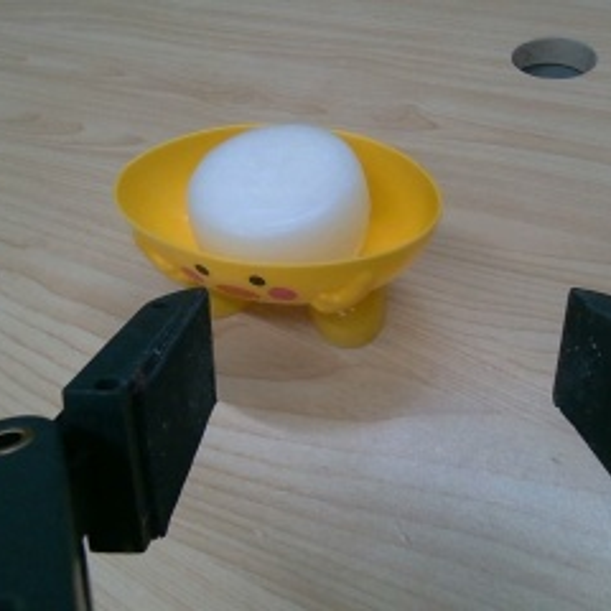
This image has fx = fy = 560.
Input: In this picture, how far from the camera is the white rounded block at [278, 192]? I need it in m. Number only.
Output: 0.187
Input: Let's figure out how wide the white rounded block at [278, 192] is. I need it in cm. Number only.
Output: 6.4
